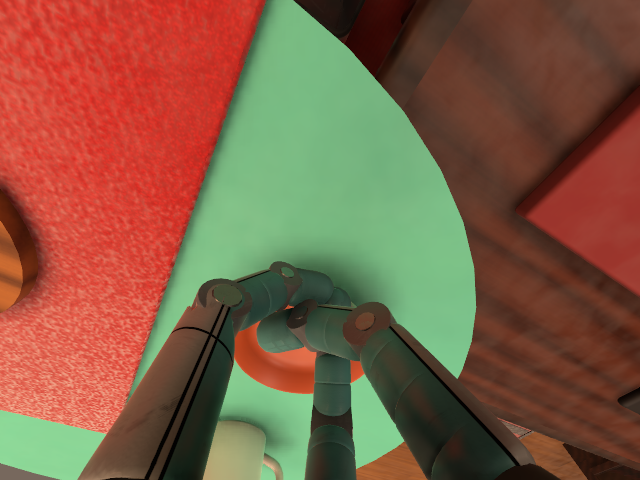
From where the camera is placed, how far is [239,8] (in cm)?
12.8

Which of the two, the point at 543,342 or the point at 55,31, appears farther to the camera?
the point at 543,342

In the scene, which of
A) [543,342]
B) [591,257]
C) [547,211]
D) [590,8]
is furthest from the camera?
[543,342]

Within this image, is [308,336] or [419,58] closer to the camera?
[308,336]

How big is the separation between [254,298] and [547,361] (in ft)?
1.633

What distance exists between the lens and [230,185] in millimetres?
181

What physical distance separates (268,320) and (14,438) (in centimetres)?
54.8

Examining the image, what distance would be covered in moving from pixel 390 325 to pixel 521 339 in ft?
1.314

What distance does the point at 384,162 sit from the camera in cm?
17.3

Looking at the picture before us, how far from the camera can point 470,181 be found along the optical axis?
241mm

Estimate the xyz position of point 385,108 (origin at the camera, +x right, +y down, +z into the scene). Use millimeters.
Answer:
(42, -85, 157)

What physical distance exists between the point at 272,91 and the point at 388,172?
94 mm

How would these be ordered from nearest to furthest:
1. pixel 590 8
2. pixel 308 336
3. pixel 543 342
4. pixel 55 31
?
1. pixel 308 336
2. pixel 55 31
3. pixel 590 8
4. pixel 543 342

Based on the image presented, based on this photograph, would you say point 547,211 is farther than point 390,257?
Yes

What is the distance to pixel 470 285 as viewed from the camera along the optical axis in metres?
0.226

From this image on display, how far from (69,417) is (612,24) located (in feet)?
2.247

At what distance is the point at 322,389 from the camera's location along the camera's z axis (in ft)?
0.363

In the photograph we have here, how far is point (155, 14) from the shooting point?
0.424 feet

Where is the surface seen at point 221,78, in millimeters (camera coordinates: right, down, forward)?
(-58, -95, 143)

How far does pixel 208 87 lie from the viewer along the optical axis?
0.475ft

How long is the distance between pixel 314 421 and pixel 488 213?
25.9cm

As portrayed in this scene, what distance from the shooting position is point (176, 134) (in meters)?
0.157

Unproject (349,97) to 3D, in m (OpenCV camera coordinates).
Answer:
(0.019, -0.090, 0.154)
